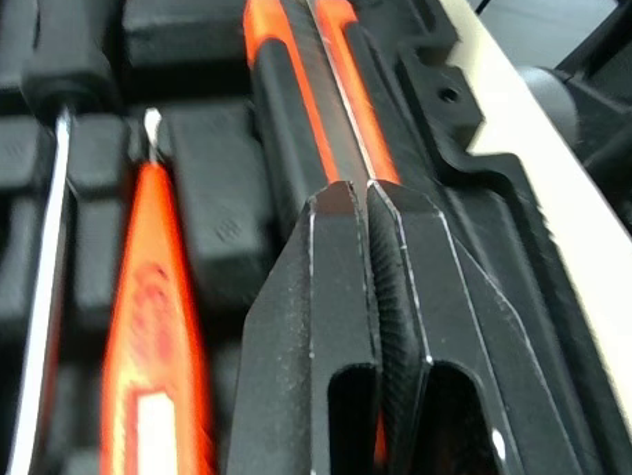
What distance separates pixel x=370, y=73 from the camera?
~122 mm

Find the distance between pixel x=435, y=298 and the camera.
~64 mm

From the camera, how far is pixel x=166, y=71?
~147 mm

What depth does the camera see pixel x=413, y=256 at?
~69 mm

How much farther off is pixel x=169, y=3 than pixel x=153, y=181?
~27 mm

